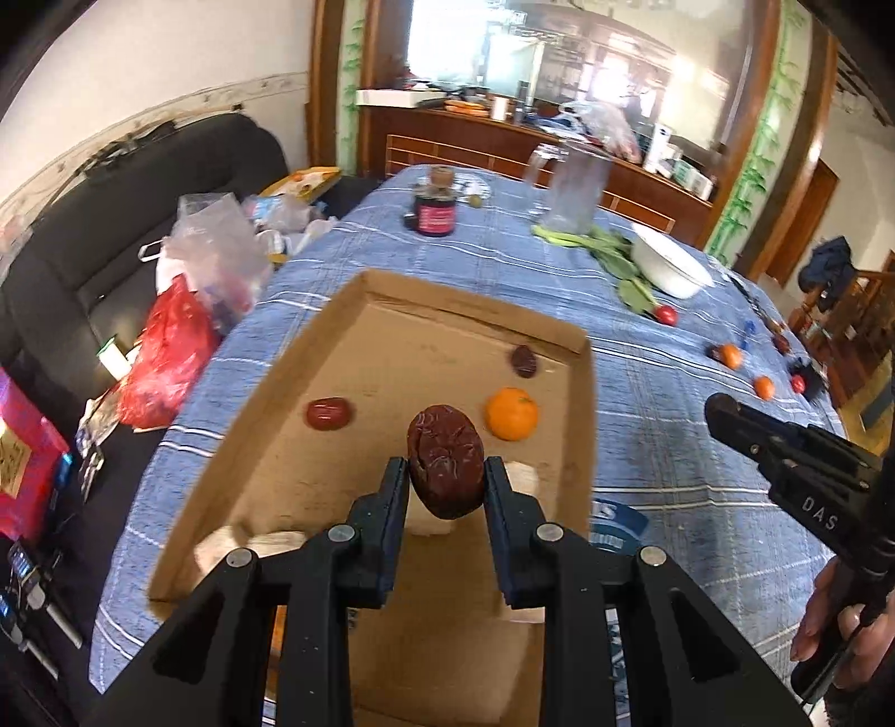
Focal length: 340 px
how long the dark brown wrinkled date located at column 446, row 450 in real life
A rough figure will do.
0.04 m
I'm about to grab the orange located at column 510, row 412. How wide is it? A rough figure will do.
0.03 m
When you look at this picture and think about how far things are from the camera, which would you say is nearer, the cardboard box located at column 396, row 344 or the orange located at column 510, row 412?
the orange
Need depth of the dark brown wrinkled date located at column 446, row 450 from the camera. A rough figure will do.
0.11 m
